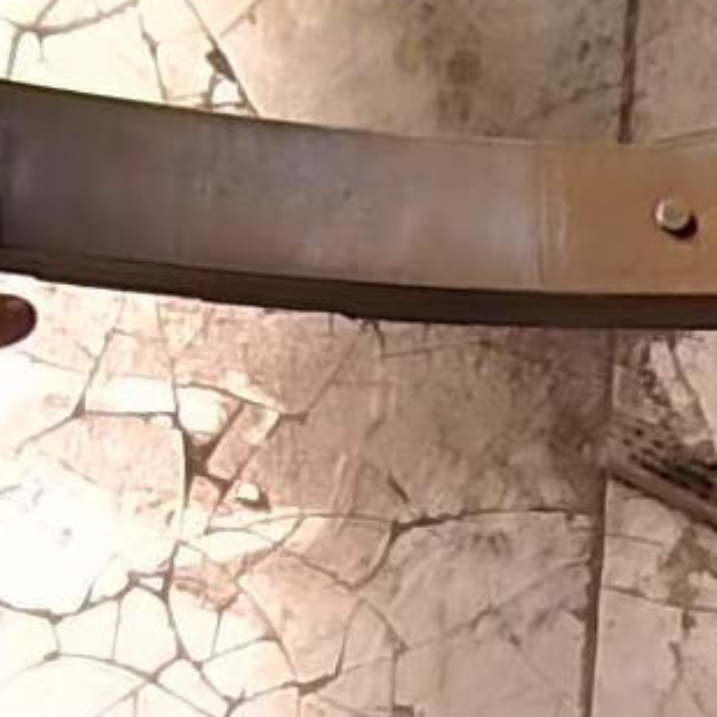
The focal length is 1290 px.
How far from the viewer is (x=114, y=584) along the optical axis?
2.307ft

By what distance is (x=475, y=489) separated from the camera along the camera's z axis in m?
0.705

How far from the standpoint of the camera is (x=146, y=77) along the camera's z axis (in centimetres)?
77.3

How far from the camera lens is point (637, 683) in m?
0.662

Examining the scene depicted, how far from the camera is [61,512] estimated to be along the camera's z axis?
714mm

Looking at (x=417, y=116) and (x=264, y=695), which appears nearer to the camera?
(x=264, y=695)

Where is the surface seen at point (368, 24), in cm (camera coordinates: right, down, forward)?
(0.8, -19.4, 78.2)

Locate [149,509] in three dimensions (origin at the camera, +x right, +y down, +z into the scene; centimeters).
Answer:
(-11.3, 8.3, 71.1)

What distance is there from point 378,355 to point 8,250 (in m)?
0.317

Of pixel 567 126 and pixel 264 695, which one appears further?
pixel 567 126

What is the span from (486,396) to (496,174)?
0.809 ft

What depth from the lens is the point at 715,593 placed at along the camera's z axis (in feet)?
2.214

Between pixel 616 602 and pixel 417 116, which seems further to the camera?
pixel 417 116

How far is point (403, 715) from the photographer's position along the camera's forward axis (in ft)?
2.200

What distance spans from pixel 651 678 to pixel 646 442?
127mm

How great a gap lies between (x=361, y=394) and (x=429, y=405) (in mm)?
38

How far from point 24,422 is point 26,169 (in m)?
0.300

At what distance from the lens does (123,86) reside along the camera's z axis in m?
0.773

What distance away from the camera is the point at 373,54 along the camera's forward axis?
30.57 inches

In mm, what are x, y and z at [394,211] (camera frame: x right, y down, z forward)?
(14, -53, 481)

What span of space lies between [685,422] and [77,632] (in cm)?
35.0
